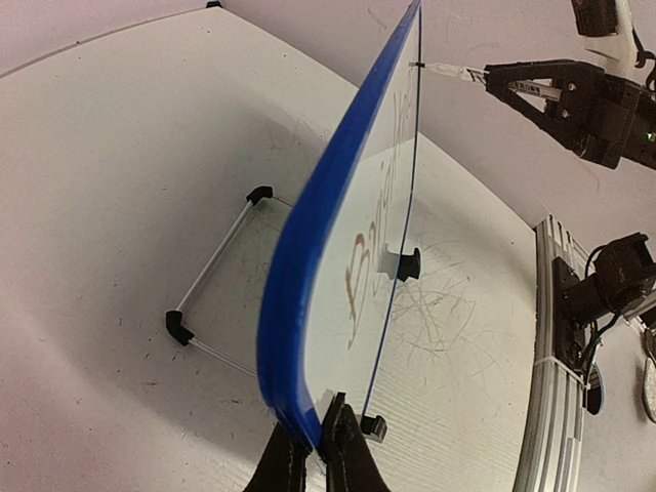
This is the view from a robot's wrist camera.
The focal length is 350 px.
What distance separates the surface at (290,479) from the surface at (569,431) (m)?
0.419 m

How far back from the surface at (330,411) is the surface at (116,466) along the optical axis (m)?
0.076 m

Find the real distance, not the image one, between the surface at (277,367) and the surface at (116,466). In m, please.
0.201 m

